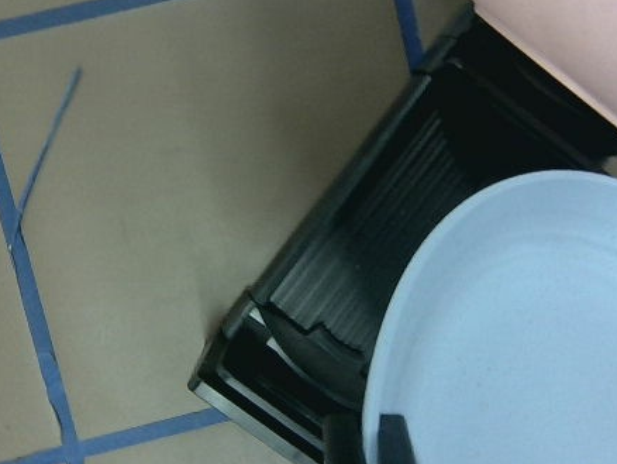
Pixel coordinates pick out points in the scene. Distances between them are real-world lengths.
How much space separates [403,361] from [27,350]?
0.857ft

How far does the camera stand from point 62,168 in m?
0.35

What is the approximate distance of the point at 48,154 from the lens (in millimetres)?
354

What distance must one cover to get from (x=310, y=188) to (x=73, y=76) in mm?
141

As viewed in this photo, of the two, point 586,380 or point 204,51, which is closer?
point 586,380

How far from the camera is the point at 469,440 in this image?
17.8 cm

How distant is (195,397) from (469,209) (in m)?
0.24

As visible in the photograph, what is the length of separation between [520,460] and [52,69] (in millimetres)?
299

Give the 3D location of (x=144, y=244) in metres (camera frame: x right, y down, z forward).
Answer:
(-0.090, 0.007, 0.360)

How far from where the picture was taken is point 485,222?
185 millimetres

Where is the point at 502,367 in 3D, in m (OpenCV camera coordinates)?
(0.054, 0.038, 0.184)

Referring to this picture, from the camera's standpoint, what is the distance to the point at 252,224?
0.36m

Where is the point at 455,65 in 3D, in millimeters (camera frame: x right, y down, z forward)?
(76, -85, 334)

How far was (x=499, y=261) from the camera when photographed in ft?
0.63

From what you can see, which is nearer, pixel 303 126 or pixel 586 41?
pixel 586 41

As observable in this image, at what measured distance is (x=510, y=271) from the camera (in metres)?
0.19

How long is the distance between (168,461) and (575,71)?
0.29 meters

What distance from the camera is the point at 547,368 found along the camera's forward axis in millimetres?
186

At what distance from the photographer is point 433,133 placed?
35.0cm

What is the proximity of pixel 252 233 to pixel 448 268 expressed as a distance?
194mm

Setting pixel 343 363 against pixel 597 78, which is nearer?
pixel 597 78
